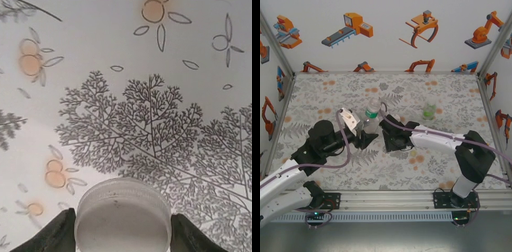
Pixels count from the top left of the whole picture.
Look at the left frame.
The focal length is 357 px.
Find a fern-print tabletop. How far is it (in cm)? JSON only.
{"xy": [198, 66], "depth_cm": 15.7}
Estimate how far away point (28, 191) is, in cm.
19.7
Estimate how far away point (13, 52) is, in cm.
16.5
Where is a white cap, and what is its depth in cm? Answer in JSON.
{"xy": [123, 229], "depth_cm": 13.6}
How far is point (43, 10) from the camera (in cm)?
15.5
